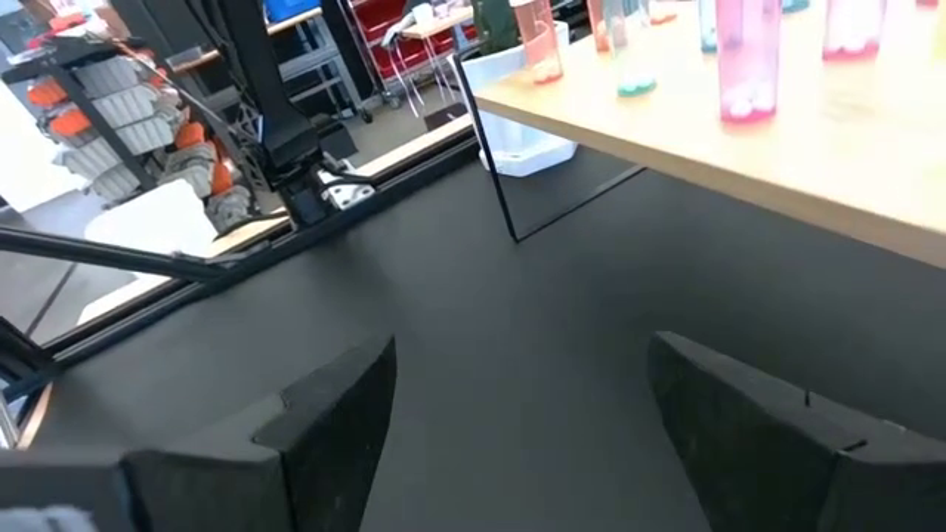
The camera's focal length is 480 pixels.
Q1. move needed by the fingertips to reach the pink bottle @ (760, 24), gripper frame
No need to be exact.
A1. Approximately 0.10 metres right, 0.08 metres up and 0.11 metres forward.

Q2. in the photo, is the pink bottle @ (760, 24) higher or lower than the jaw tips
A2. In the photo, the pink bottle @ (760, 24) appears higher than the jaw tips.

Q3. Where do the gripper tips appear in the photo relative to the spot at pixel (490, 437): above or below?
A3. In the photo, the gripper tips are above the spot at pixel (490, 437).

